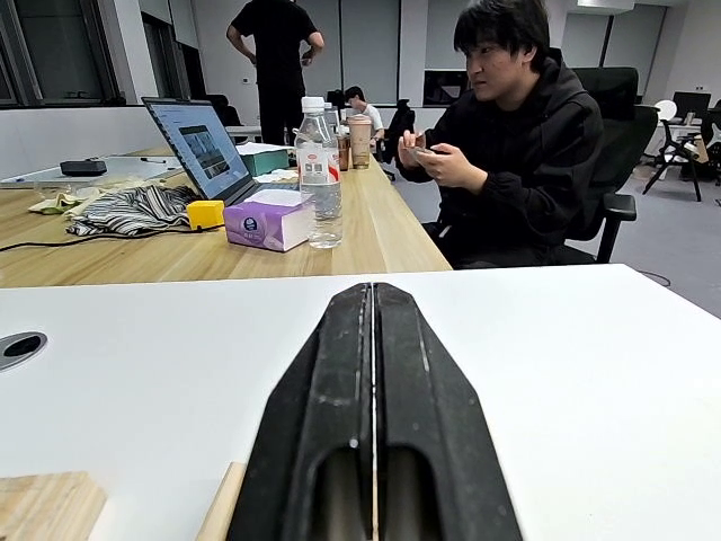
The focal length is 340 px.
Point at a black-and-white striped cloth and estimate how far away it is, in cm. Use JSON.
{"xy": [130, 207], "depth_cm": 68.8}
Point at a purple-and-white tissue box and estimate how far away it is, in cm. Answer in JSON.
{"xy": [268, 218], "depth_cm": 54.0}
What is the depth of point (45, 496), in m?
0.164
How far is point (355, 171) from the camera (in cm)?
136.7
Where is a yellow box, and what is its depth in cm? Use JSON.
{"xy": [205, 213], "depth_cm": 64.7}
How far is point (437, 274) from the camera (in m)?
0.467
